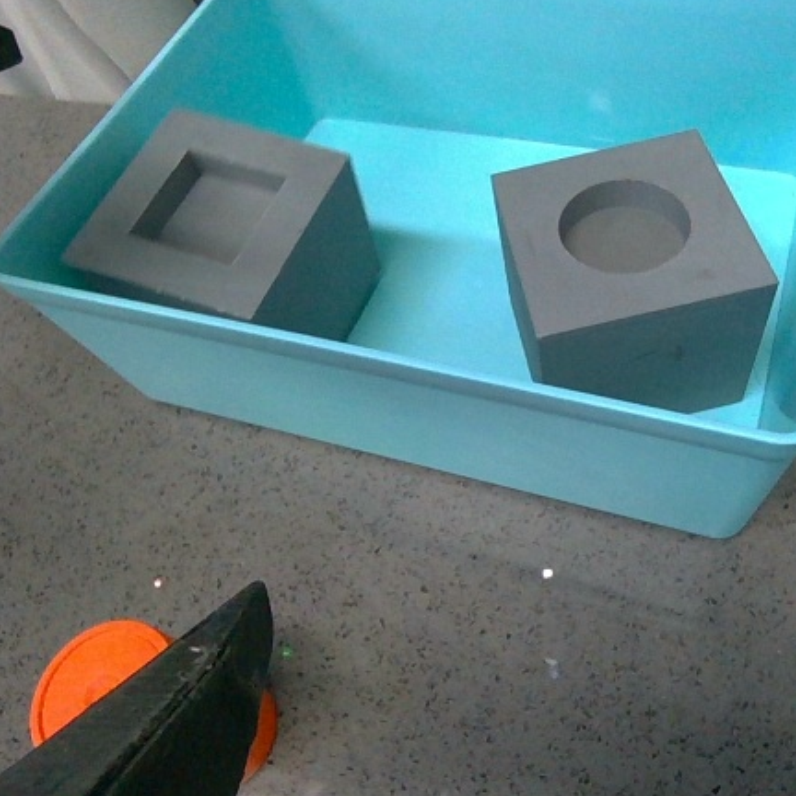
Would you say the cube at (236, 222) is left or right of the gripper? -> left
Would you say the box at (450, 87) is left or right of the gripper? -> left
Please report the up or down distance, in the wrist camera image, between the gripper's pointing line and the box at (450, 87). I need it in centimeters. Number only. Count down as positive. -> -3.4
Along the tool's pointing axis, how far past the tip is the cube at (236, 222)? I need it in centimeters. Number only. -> 24.5
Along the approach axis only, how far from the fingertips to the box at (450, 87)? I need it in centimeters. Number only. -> 39.0
